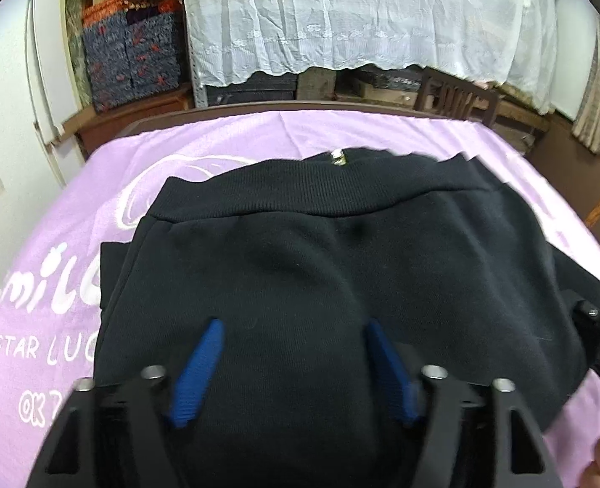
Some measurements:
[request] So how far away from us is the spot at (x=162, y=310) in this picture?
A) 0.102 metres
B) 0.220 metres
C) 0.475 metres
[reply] A
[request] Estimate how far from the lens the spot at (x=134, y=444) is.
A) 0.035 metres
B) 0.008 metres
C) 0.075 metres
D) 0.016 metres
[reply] A
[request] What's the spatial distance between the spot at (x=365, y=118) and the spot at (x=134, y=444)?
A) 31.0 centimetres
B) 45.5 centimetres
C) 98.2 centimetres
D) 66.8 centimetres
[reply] B
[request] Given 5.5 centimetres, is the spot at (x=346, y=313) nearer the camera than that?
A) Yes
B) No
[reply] B
